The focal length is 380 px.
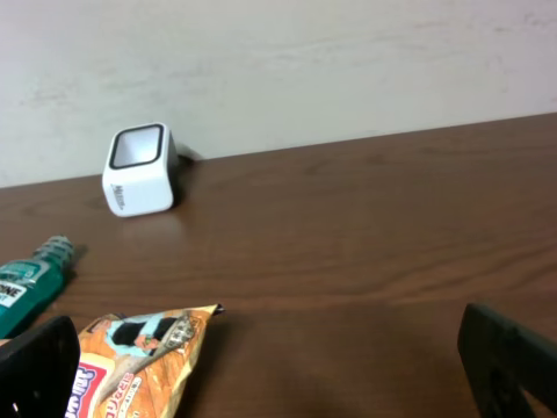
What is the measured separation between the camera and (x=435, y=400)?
0.24 meters

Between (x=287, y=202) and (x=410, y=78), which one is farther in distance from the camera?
(x=410, y=78)

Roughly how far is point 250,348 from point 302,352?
0.135 feet

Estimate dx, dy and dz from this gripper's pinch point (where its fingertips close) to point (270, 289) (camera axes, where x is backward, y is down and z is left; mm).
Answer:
(-249, 39, 3)

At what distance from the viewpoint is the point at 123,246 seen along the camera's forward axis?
17.32 inches

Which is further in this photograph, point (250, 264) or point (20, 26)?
point (20, 26)

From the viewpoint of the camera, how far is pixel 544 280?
30.7cm

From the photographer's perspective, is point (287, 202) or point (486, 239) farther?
point (287, 202)

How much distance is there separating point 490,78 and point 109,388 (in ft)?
1.97

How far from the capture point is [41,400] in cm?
7.9

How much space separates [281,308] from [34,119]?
539 millimetres

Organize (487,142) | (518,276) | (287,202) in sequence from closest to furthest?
(518,276) < (287,202) < (487,142)

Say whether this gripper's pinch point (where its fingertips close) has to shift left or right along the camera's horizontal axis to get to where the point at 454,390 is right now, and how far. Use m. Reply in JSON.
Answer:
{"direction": "right", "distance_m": 0.116}

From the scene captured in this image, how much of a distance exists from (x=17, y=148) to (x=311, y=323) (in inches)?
23.82

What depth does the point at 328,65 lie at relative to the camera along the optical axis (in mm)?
544

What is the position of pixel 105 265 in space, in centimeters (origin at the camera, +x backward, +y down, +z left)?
(-41.6, 6.4, 19.6)

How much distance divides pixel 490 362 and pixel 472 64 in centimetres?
56.0

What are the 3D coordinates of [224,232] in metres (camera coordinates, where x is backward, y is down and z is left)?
(-0.434, 0.027, 0.063)

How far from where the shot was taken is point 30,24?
52.2 cm

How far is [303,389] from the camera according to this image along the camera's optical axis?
25.8cm

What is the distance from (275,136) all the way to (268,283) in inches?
12.29

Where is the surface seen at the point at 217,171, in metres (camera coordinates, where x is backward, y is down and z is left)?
(-0.576, -0.058, 0.094)

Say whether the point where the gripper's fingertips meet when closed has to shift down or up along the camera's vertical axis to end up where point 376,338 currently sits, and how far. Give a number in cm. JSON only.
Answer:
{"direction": "down", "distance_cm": 6.2}

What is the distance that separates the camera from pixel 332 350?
0.28 metres

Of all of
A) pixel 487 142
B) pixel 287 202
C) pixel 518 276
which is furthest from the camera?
pixel 487 142

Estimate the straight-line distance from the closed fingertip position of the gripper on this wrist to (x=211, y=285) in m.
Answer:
0.28

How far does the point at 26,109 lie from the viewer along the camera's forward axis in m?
0.59
